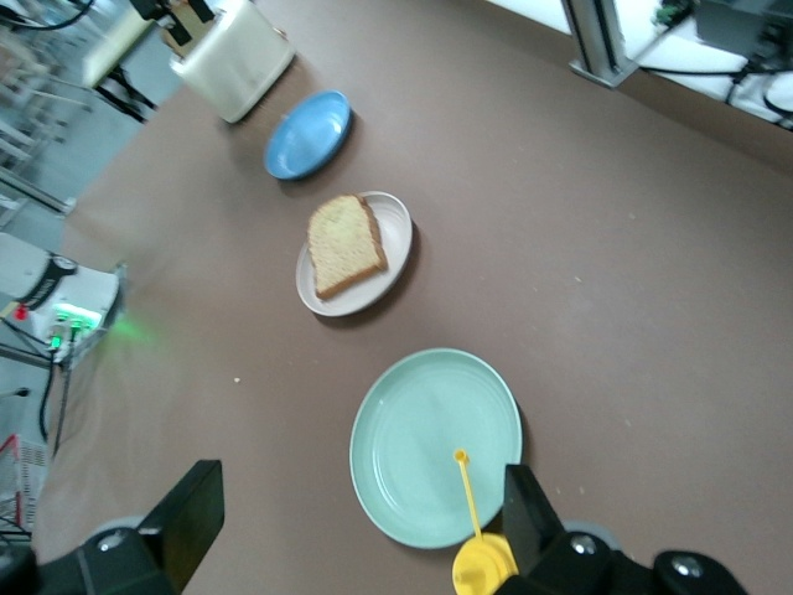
Input: How far do I shift left or right to line up with the bottle at (483, 564)? (in mm) Roughly is fine. Digits only. Use signs: + is right.
Output: 63
Input: Looking at this photo, what's the depth of the bottle at (483, 564)? (in mm) Roughly is fine. Digits only.
Output: 293
Input: Up or down, and how much, to bring the fingers in line with the bottle at (483, 564) in the wrist camera picture? (in mm) Roughly is fine. Digits only. Positive means down.
Output: 117
